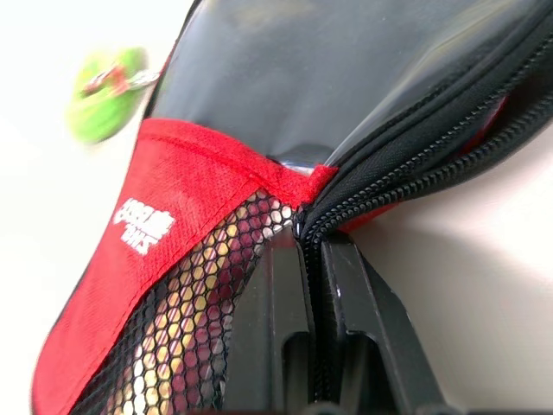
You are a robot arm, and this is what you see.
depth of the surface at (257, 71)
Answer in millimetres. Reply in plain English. Around 125 millimetres.
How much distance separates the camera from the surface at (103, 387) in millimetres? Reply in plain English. Maybe 109 millimetres.
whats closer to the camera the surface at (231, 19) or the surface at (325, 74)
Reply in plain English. The surface at (325, 74) is closer to the camera.
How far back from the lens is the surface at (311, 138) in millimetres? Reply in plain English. 110 millimetres.
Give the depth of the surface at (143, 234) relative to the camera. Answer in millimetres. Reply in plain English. Its depth is about 119 millimetres.
